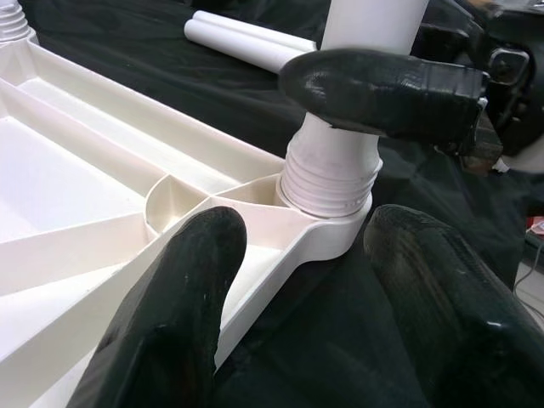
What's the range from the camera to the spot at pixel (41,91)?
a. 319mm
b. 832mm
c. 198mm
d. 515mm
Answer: a.
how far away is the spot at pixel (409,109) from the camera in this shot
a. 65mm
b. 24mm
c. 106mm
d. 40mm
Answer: c.
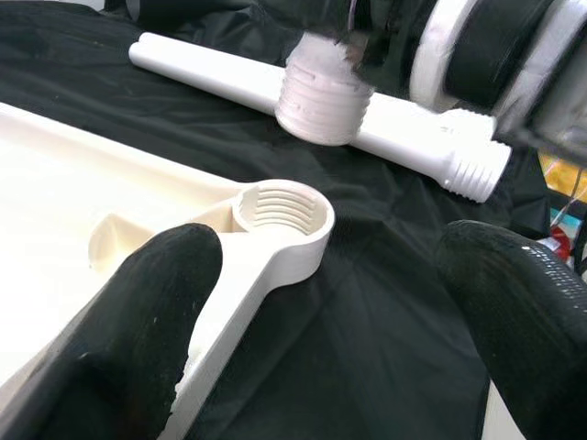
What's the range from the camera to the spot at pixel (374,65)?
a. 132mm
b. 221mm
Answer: a.
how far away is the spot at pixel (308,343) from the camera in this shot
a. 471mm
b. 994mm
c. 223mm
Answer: c.
